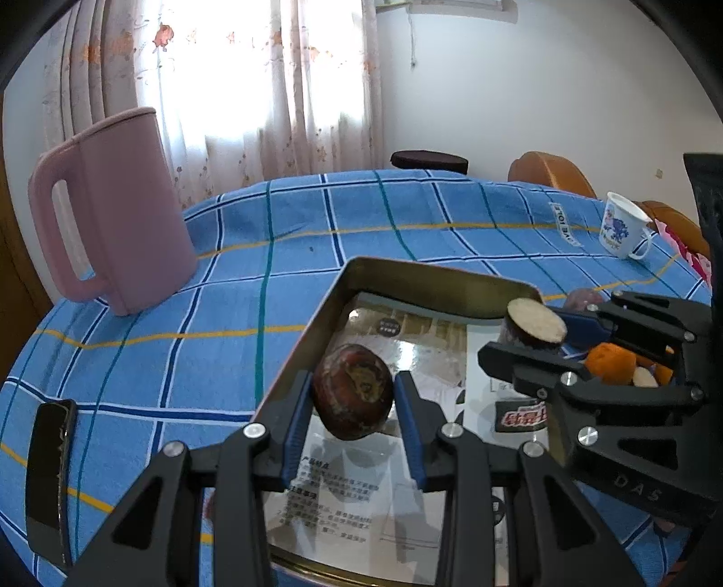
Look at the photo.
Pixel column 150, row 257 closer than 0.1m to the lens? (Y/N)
N
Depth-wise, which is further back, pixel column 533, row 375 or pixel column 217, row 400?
pixel column 217, row 400
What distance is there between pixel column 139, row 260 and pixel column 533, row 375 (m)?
0.33
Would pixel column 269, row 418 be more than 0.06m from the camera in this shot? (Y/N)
Y
